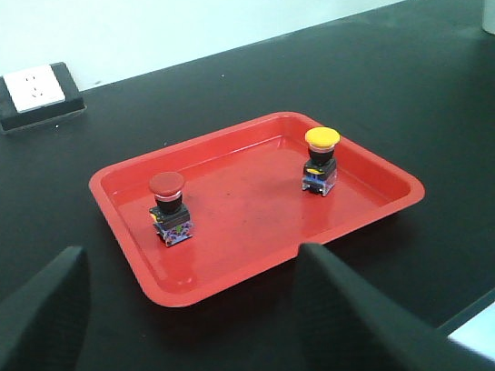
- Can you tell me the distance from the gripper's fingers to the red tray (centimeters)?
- 41.4 cm
